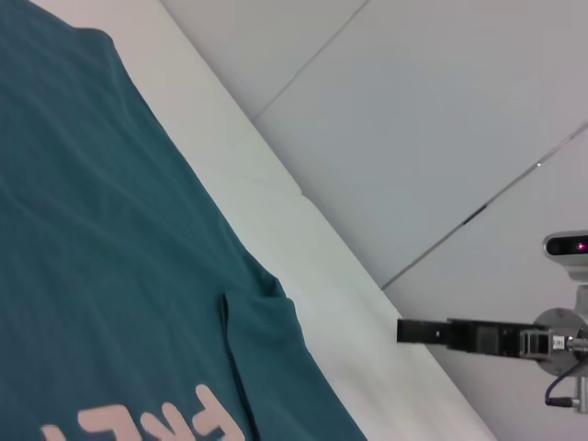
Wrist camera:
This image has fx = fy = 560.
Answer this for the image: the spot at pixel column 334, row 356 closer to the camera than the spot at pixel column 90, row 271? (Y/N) N
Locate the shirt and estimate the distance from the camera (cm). column 93, row 276, 34.5 cm
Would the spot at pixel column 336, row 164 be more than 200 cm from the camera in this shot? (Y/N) N
